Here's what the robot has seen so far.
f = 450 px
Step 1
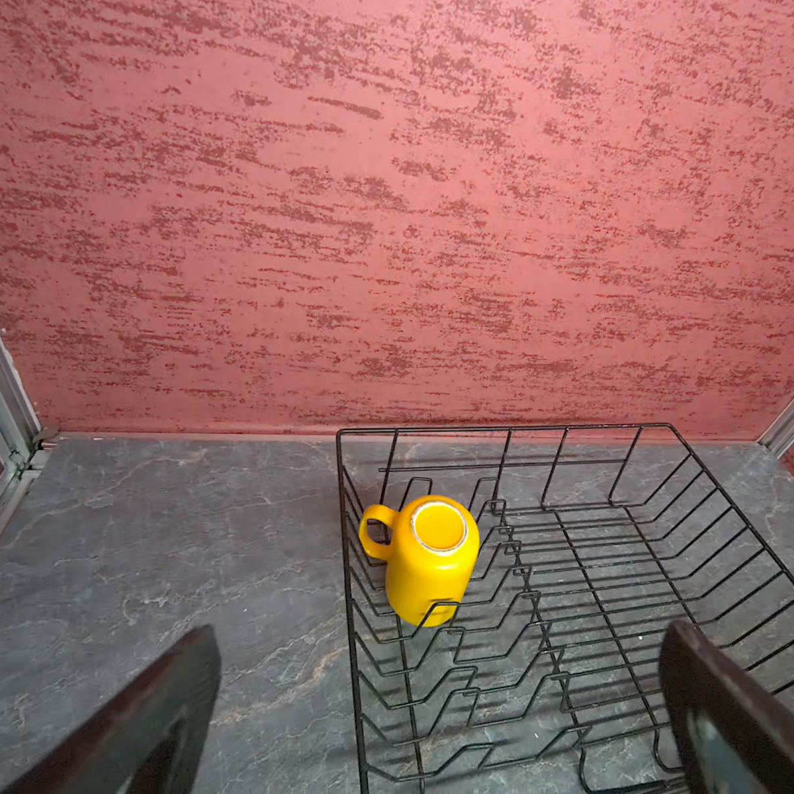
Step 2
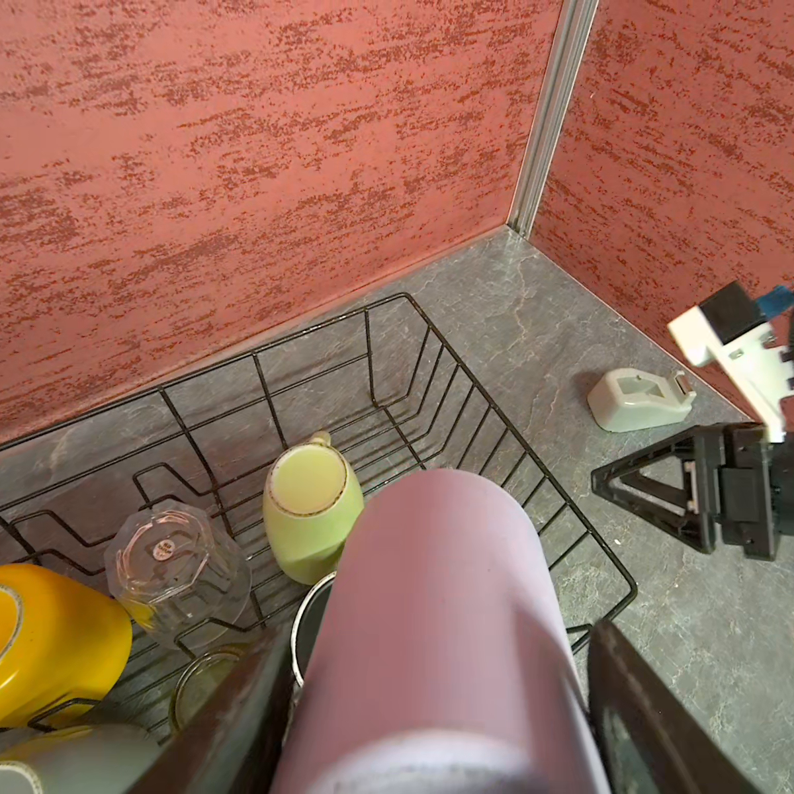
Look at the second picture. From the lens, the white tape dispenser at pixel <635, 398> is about 51.8 cm away.
